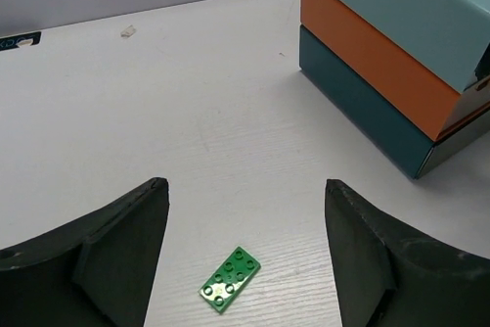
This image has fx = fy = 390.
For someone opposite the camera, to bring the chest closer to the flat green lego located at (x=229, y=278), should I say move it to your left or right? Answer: right
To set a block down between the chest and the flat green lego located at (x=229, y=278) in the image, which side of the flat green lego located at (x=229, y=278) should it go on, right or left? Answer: right
